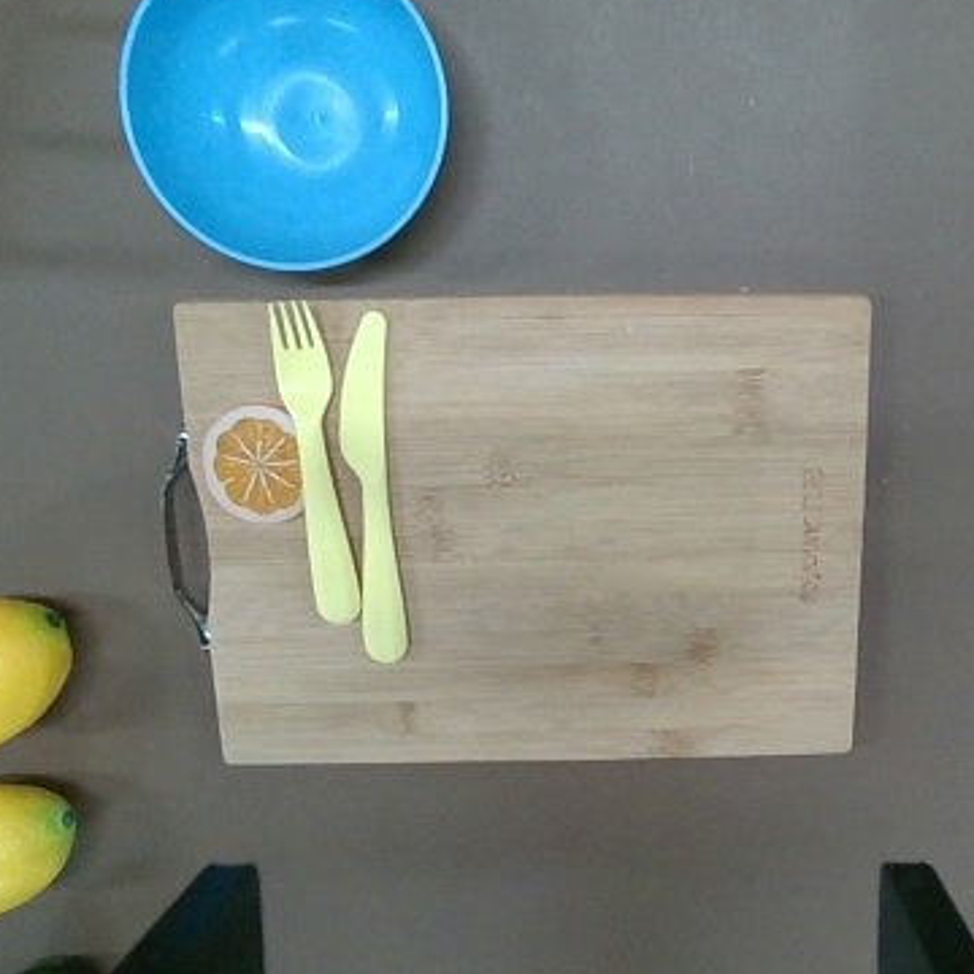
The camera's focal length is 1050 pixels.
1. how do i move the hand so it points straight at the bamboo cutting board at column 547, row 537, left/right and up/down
Left by 4 cm, then up by 1 cm
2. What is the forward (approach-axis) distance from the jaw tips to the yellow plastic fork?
34 cm
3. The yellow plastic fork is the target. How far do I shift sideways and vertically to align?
Left by 14 cm, then up by 4 cm
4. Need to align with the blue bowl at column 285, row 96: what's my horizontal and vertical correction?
Left by 15 cm, then up by 21 cm
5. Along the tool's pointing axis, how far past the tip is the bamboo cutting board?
35 cm
